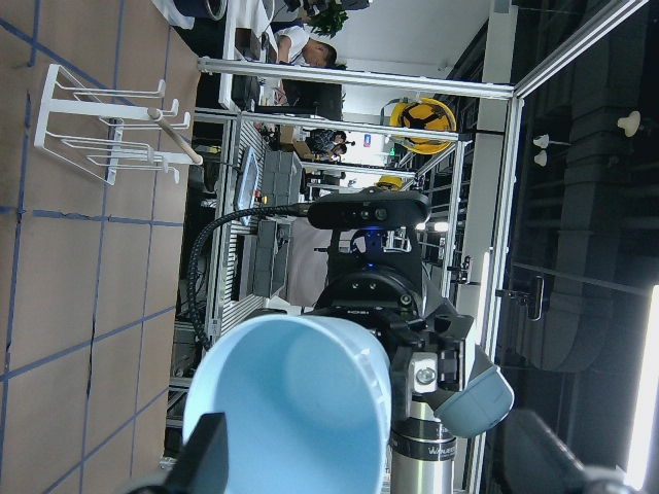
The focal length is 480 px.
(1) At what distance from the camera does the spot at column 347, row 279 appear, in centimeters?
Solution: About 31.3 cm
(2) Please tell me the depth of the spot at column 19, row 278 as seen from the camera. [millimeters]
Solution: About 692 mm
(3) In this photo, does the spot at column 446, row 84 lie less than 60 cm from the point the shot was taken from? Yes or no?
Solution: No
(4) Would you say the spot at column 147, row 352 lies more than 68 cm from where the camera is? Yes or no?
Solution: Yes
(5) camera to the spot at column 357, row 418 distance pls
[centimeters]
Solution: About 22.2 cm
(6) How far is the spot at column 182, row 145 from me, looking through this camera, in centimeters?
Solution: About 81.7 cm
